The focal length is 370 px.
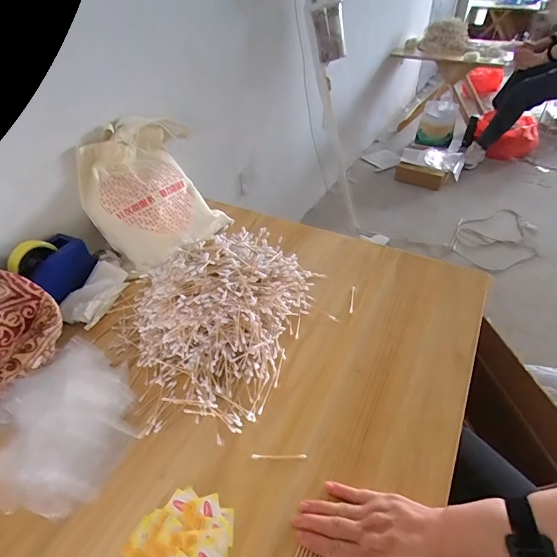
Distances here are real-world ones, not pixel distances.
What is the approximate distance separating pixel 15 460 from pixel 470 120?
2.577m

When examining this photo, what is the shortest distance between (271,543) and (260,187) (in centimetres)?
177.3

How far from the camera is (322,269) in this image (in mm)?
768

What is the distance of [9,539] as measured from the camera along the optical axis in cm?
43.9

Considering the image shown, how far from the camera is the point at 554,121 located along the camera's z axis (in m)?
2.283

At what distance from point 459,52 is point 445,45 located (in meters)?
0.179

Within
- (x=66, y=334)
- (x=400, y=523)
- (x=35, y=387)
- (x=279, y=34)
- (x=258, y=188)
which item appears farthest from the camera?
(x=258, y=188)

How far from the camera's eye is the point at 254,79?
1.455 meters

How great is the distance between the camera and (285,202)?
2043 millimetres

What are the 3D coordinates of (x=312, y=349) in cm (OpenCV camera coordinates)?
(5.8, 11.9, 62.9)

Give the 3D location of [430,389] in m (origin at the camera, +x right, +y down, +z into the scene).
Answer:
(0.244, 0.178, 0.600)

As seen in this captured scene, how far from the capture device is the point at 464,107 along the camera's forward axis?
7.068 feet

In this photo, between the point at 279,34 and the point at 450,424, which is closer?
the point at 450,424

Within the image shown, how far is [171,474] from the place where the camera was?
496 mm

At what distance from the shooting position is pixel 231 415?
53.6 centimetres

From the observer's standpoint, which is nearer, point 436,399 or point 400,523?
point 400,523

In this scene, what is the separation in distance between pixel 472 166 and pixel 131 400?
212.8 centimetres

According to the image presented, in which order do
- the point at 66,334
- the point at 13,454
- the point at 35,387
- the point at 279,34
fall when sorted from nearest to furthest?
the point at 13,454, the point at 35,387, the point at 66,334, the point at 279,34

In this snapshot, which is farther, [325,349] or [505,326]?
[505,326]

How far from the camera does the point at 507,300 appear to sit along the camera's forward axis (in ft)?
4.411

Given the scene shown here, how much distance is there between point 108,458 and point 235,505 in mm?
186

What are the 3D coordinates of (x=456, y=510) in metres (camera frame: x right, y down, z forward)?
(0.184, 0.240, 0.386)

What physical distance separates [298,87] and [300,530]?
4.364ft
